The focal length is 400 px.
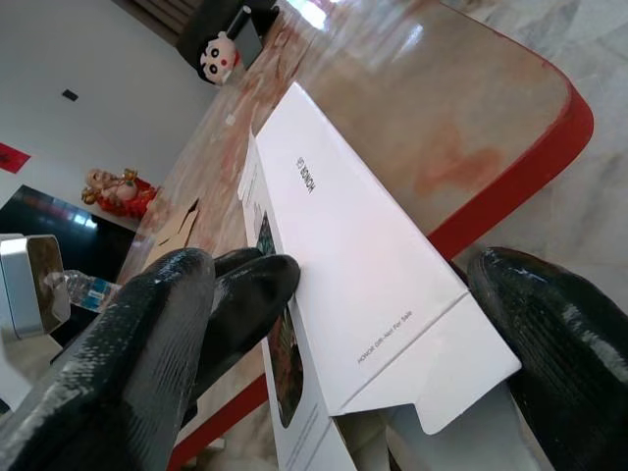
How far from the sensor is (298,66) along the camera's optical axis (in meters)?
0.401

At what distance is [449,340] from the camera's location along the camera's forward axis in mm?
86

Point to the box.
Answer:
(363, 285)

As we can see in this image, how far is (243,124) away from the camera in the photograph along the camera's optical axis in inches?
20.78

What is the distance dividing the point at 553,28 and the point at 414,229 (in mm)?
1291

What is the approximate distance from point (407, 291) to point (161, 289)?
61 mm

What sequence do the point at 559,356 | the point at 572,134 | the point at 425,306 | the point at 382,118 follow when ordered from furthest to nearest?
the point at 382,118 > the point at 572,134 > the point at 425,306 > the point at 559,356

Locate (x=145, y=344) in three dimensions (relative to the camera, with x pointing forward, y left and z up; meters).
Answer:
(0.062, 0.026, -0.017)

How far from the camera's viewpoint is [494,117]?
0.140m

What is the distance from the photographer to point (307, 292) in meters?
0.155

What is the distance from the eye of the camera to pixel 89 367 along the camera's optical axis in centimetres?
5.7

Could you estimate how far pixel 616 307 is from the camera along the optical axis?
0.065 meters

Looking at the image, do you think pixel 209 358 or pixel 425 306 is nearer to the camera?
pixel 425 306

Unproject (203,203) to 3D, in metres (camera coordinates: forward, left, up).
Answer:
(0.524, 0.144, 0.040)

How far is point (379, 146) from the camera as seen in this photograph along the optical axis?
7.60 inches

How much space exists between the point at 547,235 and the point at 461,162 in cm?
88.1

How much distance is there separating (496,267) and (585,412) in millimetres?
30

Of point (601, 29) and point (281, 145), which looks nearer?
point (281, 145)
